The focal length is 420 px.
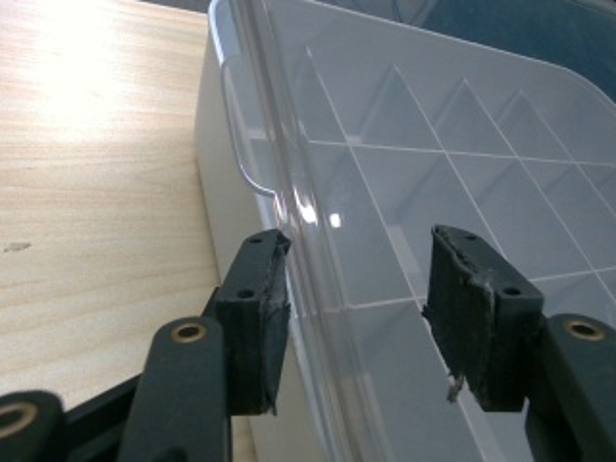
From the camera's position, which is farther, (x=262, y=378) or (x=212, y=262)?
(x=212, y=262)

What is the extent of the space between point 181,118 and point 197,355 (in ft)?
0.704

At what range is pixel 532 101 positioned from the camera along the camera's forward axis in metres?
0.291

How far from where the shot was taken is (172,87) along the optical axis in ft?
0.862

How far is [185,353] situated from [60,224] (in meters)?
0.155

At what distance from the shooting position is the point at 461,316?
0.083 metres

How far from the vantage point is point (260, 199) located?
0.432ft

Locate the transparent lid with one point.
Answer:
(495, 145)

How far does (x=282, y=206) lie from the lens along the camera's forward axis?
115mm

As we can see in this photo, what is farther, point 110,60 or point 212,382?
point 110,60

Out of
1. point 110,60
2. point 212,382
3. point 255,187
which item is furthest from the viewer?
point 110,60

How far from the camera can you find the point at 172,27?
297 mm

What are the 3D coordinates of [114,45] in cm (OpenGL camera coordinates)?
(-12.1, 11.6, -26.5)

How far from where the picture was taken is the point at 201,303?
0.626 ft

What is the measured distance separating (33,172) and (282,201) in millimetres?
147

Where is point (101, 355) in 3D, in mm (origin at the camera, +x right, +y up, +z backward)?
(-80, -48, -164)

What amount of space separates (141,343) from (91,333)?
0.062ft

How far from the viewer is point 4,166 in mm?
194
